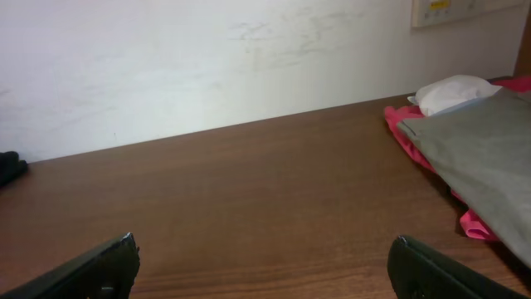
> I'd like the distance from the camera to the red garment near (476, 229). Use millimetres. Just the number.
269
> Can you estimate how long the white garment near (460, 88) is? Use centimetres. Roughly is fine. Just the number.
12
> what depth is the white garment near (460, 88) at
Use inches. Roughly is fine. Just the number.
19
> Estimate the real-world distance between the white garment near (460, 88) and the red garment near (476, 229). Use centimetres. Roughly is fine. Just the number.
31
